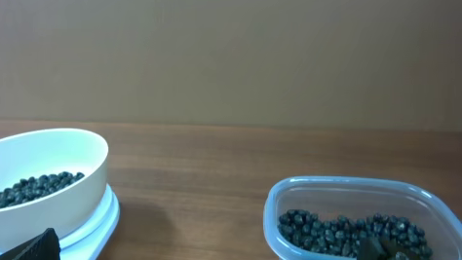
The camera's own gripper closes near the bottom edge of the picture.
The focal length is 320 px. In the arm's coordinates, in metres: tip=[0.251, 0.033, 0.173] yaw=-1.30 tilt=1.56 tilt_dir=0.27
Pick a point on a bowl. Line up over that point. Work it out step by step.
Bowl: at (46, 151)
Where the gripper would land: below the image
Gap right in the image ≈ -0.217 m
Gap up in the image ≈ 0.278 m
Image right, in the arm's axes = (cos(yaw), sin(yaw)) = (cos(-1.30), sin(-1.30)) = (0.267, -0.964)
Image up, in the arm's axes = (-sin(yaw), cos(yaw)) = (0.964, 0.267)
Move = gap right * image right + gap up * image up = -0.217 * (0.267, -0.964) + 0.278 * (0.964, 0.267) = (0.210, 0.283) m
Target = tip + move = (0.251, 0.033) + (0.210, 0.283) = (0.461, 0.316) m
Distance to move = sqrt(0.210^2 + 0.283^2) = 0.352 m
Lined up before the move (within 0.02 m)? 0.352 >= 0.02, so no
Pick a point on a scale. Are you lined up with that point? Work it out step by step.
Scale: at (83, 243)
Where the gripper would land: below the image
Gap right in the image ≈ -0.143 m
Gap up in the image ≈ 0.177 m
Image right, in the arm's axes = (cos(yaw), sin(yaw)) = (cos(-1.30), sin(-1.30)) = (0.267, -0.964)
Image up, in the arm's axes = (-sin(yaw), cos(yaw)) = (0.964, 0.267)
Move = gap right * image right + gap up * image up = -0.143 * (0.267, -0.964) + 0.177 * (0.964, 0.267) = (0.132, 0.185) m
Target = tip + move = (0.251, 0.033) + (0.132, 0.185) = (0.383, 0.218) m
Distance to move = sqrt(0.132^2 + 0.185^2) = 0.227 m
Lined up (within 0.02 m)? 0.227 >= 0.02, so no
